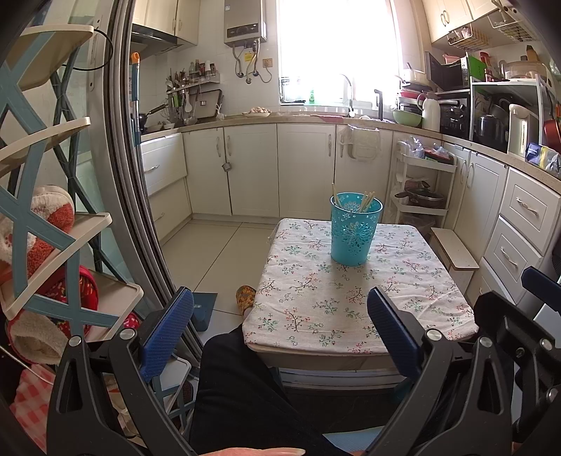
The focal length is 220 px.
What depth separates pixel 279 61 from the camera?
1.444 metres

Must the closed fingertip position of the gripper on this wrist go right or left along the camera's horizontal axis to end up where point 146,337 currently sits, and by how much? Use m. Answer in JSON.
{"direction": "left", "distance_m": 0.052}

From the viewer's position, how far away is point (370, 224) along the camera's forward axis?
465mm

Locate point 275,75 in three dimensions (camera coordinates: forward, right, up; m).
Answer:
(1.521, -0.043, 1.311)

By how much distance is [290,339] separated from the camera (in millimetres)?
345

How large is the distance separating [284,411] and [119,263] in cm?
51.3

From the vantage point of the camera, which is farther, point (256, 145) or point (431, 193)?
point (256, 145)

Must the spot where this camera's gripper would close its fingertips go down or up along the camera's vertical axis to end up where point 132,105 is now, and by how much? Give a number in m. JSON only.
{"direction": "up", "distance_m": 0.374}

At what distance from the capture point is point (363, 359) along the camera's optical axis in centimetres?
31.5

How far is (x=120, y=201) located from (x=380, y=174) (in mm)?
1365

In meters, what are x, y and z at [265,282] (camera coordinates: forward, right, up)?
(0.482, -0.033, -0.123)

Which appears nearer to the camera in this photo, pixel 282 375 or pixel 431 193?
pixel 282 375

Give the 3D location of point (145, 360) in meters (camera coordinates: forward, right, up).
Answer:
(0.057, -0.050, -0.049)

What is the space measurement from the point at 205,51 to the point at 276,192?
1.560m

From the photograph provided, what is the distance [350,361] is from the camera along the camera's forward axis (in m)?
0.325

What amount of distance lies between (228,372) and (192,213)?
1.585 meters

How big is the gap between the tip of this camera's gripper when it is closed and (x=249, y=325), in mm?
288

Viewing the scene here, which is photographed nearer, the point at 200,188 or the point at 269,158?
the point at 269,158

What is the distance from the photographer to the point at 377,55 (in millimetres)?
1295

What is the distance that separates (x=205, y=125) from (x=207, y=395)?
1.500 meters

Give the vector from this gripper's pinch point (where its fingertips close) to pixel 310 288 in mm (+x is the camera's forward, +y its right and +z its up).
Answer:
(333, 69, -100)

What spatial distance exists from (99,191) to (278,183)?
3.891 ft

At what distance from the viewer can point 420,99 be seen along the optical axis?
104.9 centimetres

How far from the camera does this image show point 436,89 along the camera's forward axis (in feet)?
3.583

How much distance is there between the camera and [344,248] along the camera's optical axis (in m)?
0.509

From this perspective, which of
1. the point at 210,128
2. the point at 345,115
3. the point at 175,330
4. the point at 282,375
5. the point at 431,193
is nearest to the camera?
the point at 175,330

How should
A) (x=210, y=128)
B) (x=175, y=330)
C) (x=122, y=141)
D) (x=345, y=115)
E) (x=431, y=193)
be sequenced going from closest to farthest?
(x=175, y=330) < (x=122, y=141) < (x=431, y=193) < (x=210, y=128) < (x=345, y=115)
